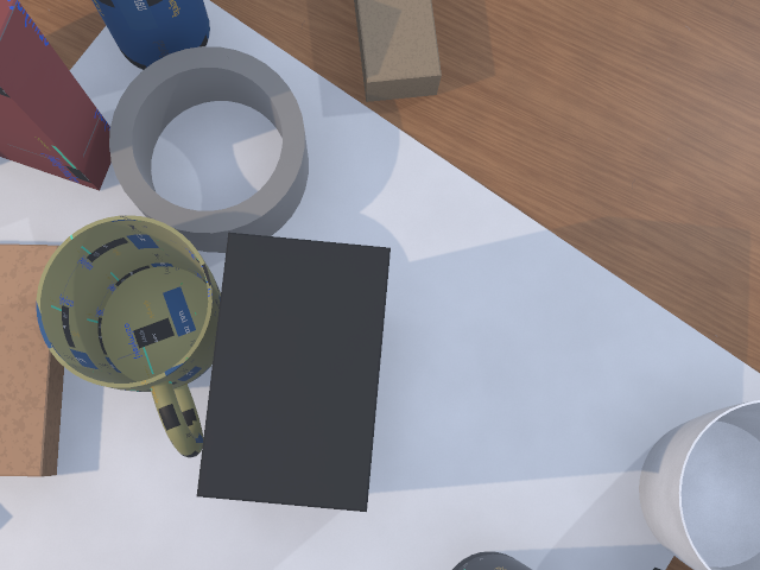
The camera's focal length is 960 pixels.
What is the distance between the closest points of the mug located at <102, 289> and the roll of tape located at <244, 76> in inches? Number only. 0.3
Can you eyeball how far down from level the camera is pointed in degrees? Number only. 80
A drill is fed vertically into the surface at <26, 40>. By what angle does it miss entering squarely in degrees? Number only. 90
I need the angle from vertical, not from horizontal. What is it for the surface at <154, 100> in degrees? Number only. 0
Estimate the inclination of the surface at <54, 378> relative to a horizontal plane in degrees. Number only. 89
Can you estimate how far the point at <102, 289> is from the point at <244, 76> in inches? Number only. 5.2
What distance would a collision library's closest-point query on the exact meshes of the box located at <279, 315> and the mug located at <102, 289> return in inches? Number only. 0.5
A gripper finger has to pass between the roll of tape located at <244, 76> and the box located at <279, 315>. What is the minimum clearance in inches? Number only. 1.1
